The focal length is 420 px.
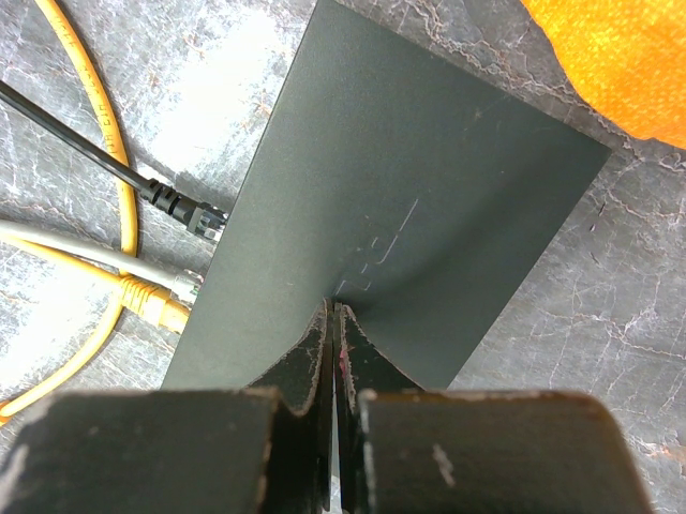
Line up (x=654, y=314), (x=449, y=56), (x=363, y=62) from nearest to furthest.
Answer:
(x=363, y=62) → (x=449, y=56) → (x=654, y=314)

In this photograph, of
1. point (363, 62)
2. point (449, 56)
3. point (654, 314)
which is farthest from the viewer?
point (654, 314)

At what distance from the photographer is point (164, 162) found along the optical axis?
0.551ft

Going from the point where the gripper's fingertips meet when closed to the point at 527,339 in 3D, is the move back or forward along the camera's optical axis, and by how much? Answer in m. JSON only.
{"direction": "forward", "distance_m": 0.025}

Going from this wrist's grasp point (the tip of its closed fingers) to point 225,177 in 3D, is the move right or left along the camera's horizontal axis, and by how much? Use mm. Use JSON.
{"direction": "left", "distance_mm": 44}

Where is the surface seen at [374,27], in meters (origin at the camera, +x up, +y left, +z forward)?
(0.063, -0.009, 0.113)

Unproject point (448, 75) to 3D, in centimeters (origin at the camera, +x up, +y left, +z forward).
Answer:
(5.1, -3.0, 11.6)

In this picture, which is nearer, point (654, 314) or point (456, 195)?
point (456, 195)

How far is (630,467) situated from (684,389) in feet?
0.627

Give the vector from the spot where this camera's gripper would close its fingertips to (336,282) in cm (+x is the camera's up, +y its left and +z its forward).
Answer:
(1.2, 0.0, -0.2)

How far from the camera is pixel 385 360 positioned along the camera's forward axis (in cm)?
9.6

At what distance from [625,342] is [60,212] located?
0.801 feet

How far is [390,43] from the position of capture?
114 millimetres

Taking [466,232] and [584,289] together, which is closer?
[466,232]

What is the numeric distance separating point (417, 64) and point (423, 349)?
0.095 metres

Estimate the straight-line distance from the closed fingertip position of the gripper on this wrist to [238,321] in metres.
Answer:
0.039

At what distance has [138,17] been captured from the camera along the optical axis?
0.499 feet

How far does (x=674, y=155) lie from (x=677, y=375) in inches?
3.58

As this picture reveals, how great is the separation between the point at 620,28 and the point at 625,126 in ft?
0.085

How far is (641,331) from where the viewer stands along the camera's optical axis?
16.7 cm

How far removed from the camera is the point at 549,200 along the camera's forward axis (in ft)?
0.410

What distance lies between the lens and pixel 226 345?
16.4 cm

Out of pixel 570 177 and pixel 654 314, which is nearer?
pixel 570 177

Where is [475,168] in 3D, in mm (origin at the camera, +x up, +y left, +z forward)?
(27, -40, 124)

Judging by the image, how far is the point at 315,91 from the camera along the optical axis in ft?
0.398

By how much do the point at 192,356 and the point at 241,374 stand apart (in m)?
0.021

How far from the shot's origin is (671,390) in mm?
174
